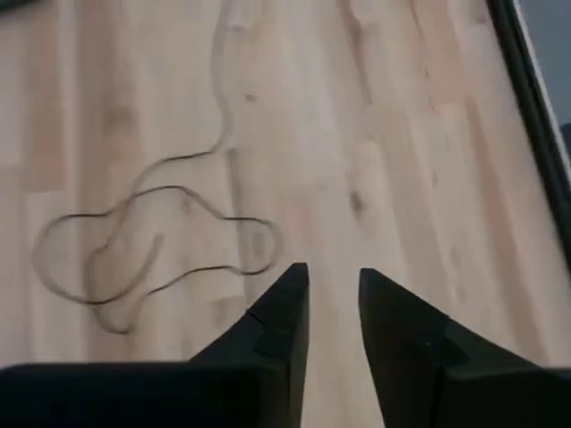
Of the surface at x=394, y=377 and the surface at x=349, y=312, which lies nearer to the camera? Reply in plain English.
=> The nearer one is the surface at x=394, y=377.
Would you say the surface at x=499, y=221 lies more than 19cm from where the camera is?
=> Yes
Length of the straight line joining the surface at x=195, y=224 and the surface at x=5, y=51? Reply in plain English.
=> I get 31.0cm.
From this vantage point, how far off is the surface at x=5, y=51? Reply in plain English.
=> Roughly 46.3cm.
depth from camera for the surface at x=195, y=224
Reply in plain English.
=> Maybe 42.7cm.
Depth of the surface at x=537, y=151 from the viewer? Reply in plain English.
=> About 44.7cm.
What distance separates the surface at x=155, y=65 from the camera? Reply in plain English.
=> That's 46.3cm.
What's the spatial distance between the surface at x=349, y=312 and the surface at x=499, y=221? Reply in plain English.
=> Close to 20.2cm.
